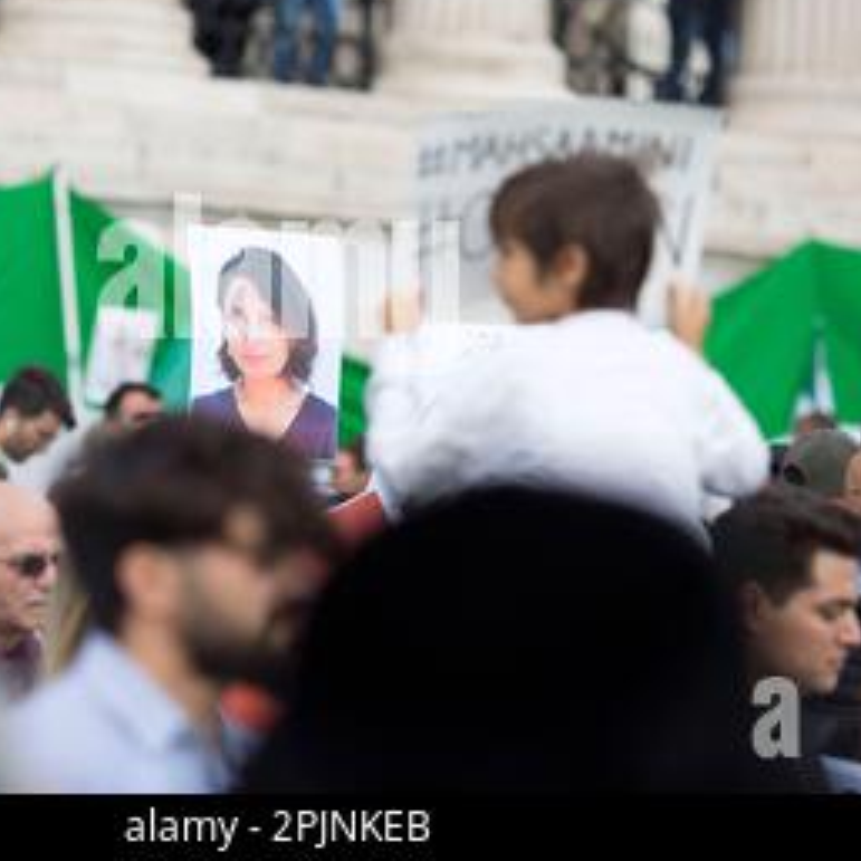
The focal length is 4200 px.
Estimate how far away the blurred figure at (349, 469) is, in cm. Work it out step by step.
Opposite edges: (360, 437), (337, 502)
True size ≈ 21.0 cm
Apparent size = √((360 − 337)² + (502 − 437)²) = 69 px
Depth = focal length × true size ÷ apparent size = 4200 × 21.0 ÷ 69 = 1278.3 cm
